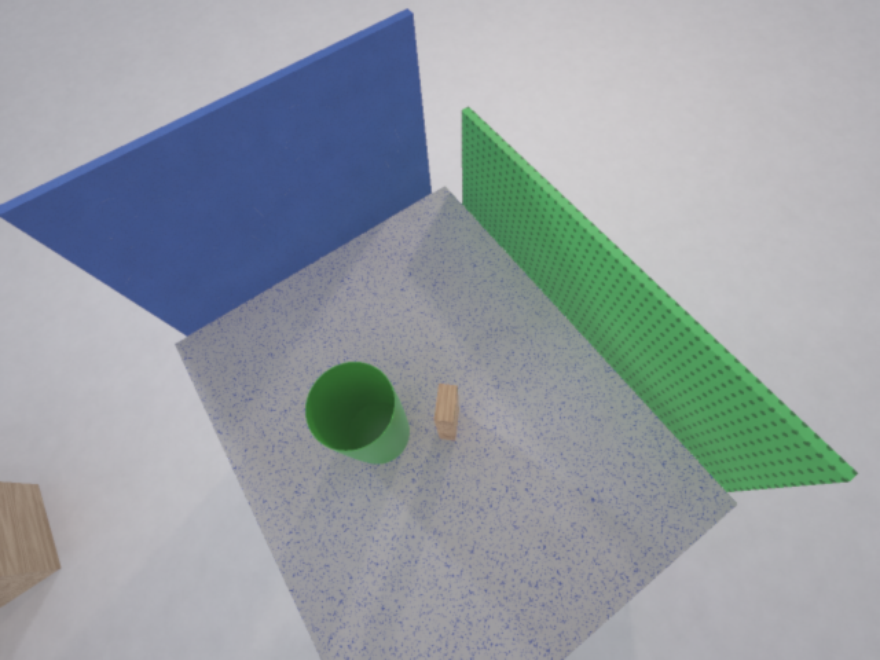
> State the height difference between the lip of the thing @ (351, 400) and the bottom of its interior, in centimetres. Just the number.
22.3
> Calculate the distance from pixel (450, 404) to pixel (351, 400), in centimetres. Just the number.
21.6
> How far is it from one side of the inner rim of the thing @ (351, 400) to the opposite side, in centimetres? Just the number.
12.9
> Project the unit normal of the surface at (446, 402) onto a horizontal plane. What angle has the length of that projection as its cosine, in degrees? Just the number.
90
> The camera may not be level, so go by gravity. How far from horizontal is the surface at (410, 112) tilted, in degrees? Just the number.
90
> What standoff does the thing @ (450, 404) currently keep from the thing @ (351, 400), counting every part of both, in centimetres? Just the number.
5.3
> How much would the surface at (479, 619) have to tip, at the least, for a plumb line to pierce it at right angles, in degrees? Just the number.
0
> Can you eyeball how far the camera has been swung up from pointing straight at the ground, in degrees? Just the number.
23
